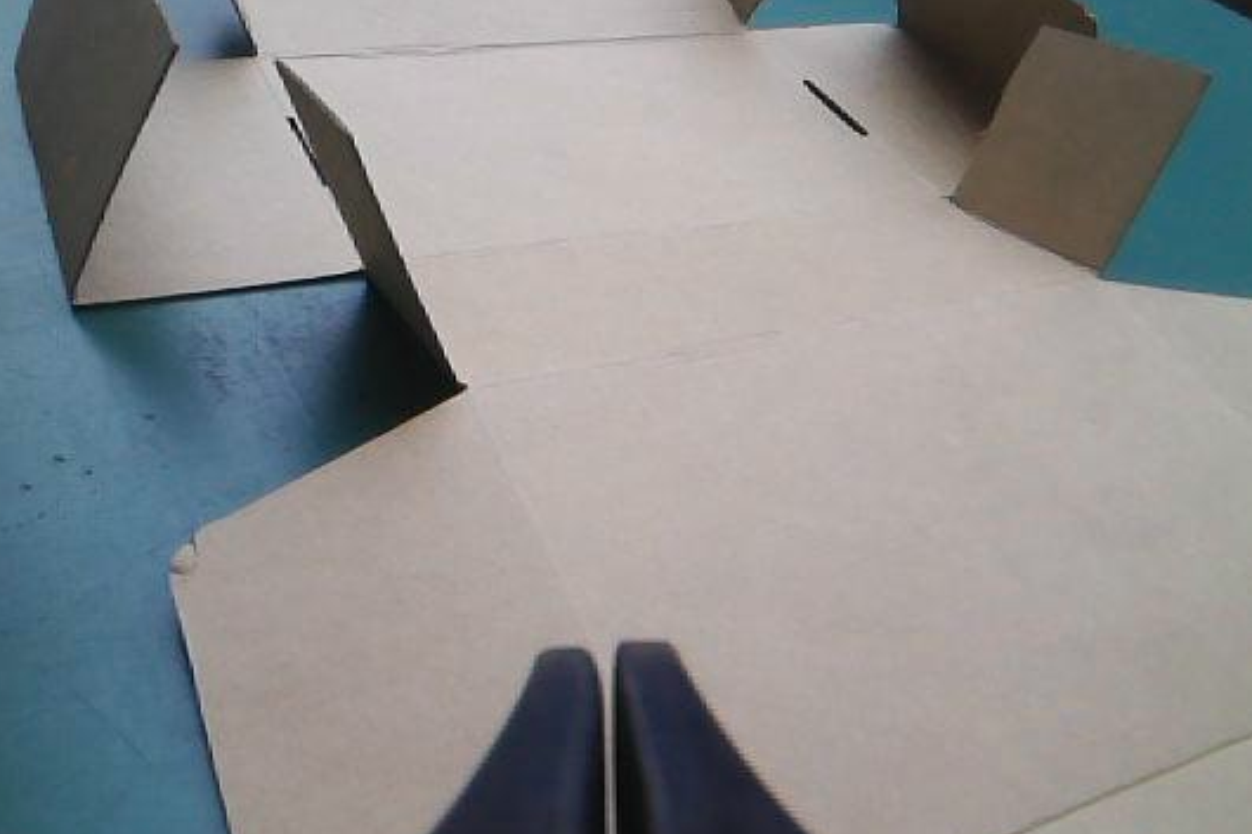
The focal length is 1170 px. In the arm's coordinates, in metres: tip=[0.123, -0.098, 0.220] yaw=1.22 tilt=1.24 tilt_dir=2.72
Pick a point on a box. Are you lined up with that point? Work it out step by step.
Box: pixel (794, 459)
Going straight down, the gripper lands: below the image
Error right in the image ≈ 0.103 m
Error up in the image ≈ 0.230 m
Image right, in the arm's axes = (cos(yaw), sin(yaw)) = (cos(1.22), sin(1.22)) = (0.344, 0.939)
Image up, in the arm's axes = (-sin(yaw), cos(yaw)) = (-0.939, 0.344)
Move = error right · image right + error up · image up = 0.103 · (0.344, 0.939) + 0.230 · (-0.939, 0.344) = (-0.181, 0.176) m
New position = tip + move = (0.123, -0.098) + (-0.181, 0.176) = (-0.058, 0.078) m
Length of the move = √((-0.181)² + 0.176²) = 0.252 m
Lined up (within 0.02 m)? 0.252 ≥ 0.02, so no
